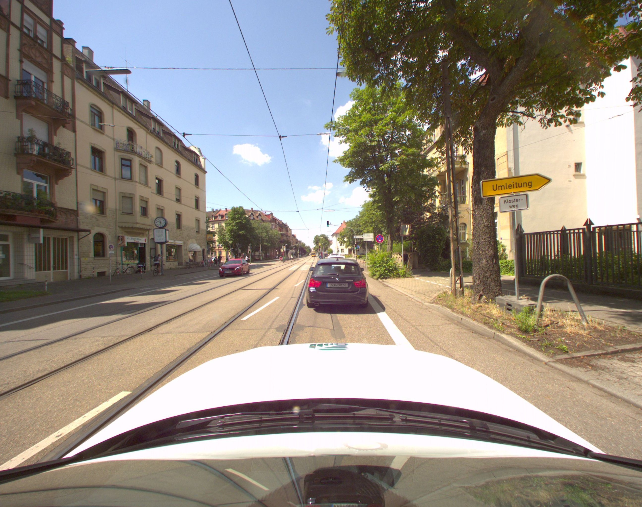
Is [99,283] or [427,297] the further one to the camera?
[99,283]

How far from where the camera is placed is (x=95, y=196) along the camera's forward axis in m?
19.7

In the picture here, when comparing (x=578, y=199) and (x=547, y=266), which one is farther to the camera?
(x=578, y=199)

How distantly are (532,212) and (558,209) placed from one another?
2.05 metres

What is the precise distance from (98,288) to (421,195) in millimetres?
19559

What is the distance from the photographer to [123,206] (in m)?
21.8

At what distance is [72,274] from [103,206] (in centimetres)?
618

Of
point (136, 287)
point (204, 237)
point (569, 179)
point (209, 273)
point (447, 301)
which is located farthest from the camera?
point (204, 237)

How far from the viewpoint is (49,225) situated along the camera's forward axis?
1601cm

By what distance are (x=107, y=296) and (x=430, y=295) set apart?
13927 mm

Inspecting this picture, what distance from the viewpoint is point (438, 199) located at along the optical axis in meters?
24.2

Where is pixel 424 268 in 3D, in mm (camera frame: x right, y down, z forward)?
(8328, 1358, 20131)

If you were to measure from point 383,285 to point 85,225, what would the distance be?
22.6 m

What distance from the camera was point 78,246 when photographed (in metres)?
17.9

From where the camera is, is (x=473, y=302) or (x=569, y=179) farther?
(x=569, y=179)

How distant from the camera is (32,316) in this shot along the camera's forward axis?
7.12 meters

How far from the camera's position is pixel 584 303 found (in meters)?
6.12

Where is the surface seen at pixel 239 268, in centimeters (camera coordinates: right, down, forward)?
(-711, 136, 1978)

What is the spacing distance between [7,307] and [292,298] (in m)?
10.1

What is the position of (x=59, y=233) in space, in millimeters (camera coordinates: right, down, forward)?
(-18362, -1259, 16571)

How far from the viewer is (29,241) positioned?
14.8m

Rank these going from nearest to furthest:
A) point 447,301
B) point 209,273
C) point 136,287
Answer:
1. point 447,301
2. point 136,287
3. point 209,273

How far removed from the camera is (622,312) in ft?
16.8
